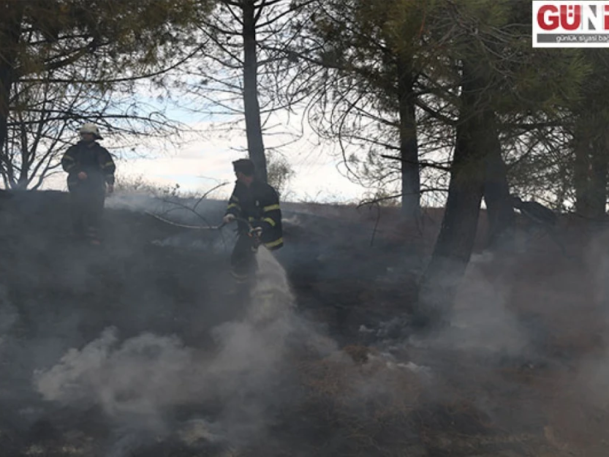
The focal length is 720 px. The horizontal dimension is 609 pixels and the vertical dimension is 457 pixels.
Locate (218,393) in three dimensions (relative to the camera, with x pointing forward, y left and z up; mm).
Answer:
(7523, 894, -1719)

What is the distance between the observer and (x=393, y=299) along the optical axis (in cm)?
1114

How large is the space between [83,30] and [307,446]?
7.65 meters

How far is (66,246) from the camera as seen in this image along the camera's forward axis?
10621mm

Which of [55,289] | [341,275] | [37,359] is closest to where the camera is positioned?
[37,359]

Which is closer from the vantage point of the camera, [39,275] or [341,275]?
[39,275]

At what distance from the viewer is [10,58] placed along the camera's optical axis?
32.1 feet

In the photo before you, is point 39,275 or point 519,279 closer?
point 39,275

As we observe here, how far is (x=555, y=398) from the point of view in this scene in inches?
333

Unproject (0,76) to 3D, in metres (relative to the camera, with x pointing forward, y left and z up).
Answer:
(11.22, 4.81, 2.41)

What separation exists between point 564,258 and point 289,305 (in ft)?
20.2

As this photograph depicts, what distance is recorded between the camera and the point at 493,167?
9354 millimetres

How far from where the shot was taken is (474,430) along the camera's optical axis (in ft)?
24.7

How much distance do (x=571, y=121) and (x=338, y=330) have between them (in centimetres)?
392

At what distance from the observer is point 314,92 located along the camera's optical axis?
956cm

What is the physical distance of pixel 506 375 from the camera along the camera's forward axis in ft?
29.6

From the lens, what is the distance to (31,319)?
27.4 ft

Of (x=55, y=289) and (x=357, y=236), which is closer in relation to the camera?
(x=55, y=289)

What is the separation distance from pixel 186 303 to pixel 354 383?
2.77 meters

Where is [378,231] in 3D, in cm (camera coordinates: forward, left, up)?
(1400, -141, -6)

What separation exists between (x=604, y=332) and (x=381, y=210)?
695 cm

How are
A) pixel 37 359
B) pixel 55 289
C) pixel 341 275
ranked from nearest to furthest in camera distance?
pixel 37 359 → pixel 55 289 → pixel 341 275

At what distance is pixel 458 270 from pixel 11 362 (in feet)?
19.1
